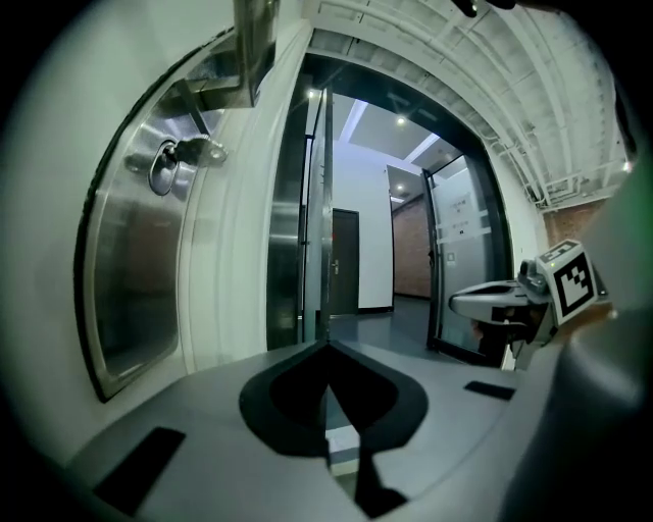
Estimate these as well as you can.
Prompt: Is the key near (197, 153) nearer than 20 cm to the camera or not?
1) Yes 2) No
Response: 1

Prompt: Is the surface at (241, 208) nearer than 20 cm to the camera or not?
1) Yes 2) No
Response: 1

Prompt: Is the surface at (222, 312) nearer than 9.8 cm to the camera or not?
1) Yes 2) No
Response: 2

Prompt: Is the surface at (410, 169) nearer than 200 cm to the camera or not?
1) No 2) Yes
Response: 1

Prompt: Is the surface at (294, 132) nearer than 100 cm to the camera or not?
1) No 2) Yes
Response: 2

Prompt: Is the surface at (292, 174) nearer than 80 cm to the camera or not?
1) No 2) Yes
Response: 2

